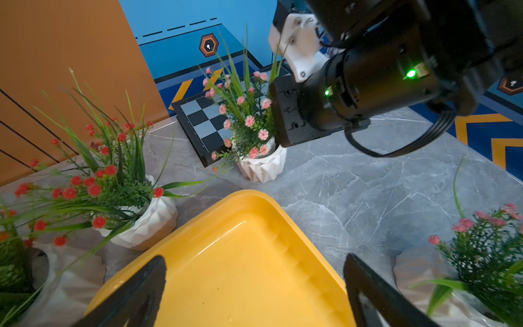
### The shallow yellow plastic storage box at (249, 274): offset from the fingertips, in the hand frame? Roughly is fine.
Left by 1 centimeter, down by 17 centimeters, forward by 11 centimeters

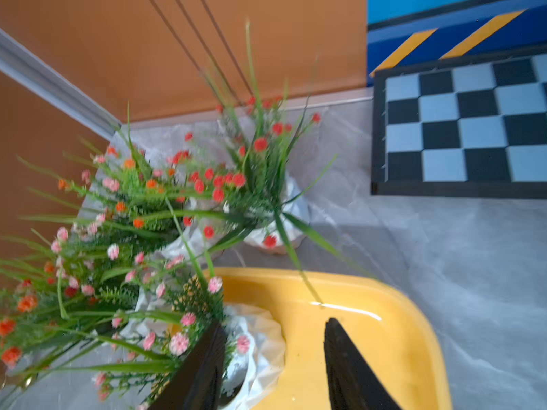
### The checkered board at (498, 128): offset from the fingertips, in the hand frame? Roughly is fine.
Right by 23 centimeters, up by 4 centimeters, forward by 18 centimeters

